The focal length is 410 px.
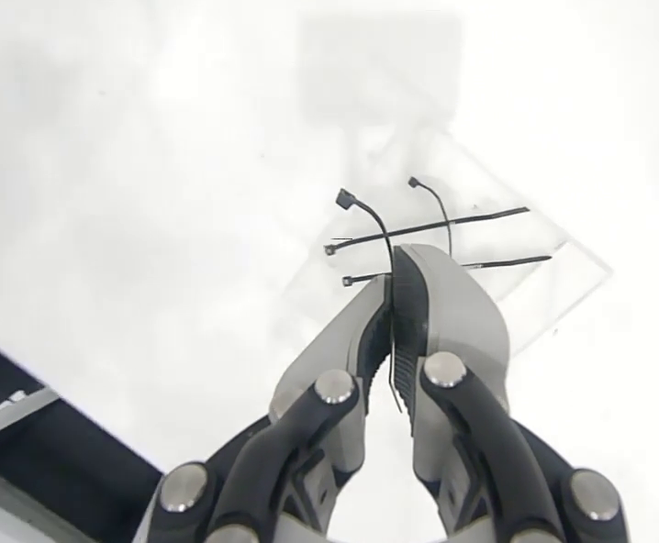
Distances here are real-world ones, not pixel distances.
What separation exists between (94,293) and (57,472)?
498mm

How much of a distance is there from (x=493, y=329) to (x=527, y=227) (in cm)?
10.2

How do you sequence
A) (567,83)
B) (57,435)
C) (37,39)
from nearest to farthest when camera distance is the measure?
(567,83)
(37,39)
(57,435)

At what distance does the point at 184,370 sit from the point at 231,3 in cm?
20.0

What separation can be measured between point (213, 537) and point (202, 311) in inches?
7.34

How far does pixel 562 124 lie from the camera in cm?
15.5

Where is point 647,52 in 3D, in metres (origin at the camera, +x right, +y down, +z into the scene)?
(0.120, -0.083, 0.138)

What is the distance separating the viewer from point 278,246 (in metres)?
0.215

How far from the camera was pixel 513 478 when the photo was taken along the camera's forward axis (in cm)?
6.6

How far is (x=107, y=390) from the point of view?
0.954 ft

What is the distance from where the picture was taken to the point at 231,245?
0.223 metres

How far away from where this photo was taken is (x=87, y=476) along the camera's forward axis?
0.626m

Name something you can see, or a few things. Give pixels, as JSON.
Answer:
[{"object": "clear sheet", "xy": [543, 294]}, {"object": "black zip tie", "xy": [369, 214]}]

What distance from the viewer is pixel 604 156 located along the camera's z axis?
0.155 m

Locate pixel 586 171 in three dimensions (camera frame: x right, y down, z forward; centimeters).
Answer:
(11.0, -4.2, 15.9)

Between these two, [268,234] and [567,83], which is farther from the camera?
[268,234]

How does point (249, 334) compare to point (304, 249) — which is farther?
point (249, 334)

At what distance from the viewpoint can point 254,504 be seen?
0.070 meters
